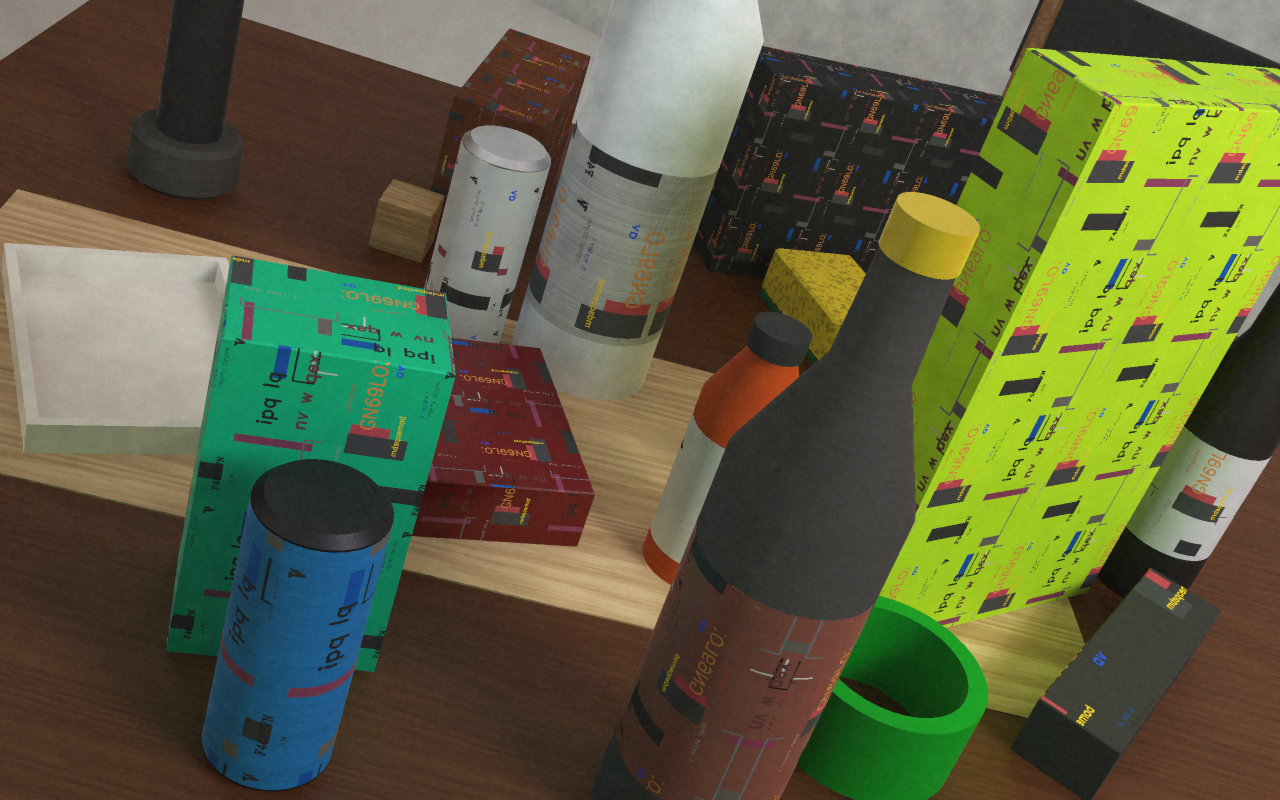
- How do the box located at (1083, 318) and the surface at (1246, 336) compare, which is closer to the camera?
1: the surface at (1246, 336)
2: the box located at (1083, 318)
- 2: the box located at (1083, 318)
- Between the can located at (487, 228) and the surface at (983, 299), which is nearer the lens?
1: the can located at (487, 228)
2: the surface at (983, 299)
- 2: the surface at (983, 299)
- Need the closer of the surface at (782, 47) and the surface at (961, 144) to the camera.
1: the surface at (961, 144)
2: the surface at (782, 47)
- 1: the surface at (961, 144)
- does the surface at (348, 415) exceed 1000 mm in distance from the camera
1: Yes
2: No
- 2: No
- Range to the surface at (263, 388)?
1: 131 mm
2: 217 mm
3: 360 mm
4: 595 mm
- 4: 595 mm
